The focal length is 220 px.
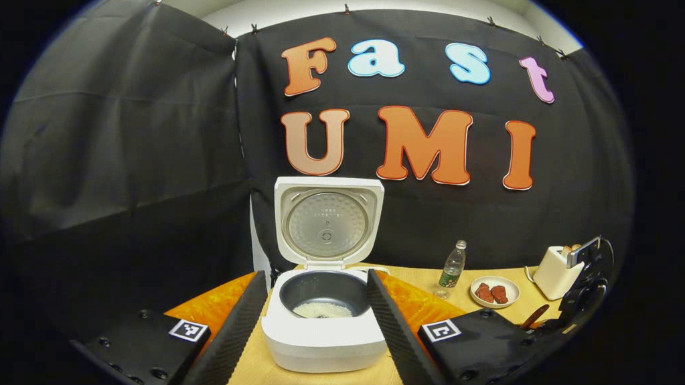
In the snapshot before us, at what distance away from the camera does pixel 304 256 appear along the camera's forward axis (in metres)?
0.538

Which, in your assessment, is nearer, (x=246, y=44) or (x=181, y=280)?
(x=181, y=280)

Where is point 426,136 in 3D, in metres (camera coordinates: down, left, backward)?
(-0.231, -0.319, -0.737)

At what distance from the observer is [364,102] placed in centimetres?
79.8

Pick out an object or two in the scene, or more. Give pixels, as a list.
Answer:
- open white rice cooker (323, 339)

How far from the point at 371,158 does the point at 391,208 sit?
0.241 meters

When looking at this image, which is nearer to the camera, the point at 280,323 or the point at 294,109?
the point at 280,323

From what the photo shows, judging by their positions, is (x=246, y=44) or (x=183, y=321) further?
(x=246, y=44)

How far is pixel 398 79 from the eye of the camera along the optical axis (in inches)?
28.89

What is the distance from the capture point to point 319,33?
783 mm

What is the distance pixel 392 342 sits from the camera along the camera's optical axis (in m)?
0.082

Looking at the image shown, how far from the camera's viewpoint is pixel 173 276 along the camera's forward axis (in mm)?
570

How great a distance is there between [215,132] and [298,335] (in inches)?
36.90

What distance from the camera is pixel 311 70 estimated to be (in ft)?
2.780

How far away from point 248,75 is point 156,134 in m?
0.686

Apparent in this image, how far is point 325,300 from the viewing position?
0.551 metres

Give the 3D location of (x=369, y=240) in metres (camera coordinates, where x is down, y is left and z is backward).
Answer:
(0.137, -0.072, -0.532)

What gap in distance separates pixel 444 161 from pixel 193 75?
1144mm
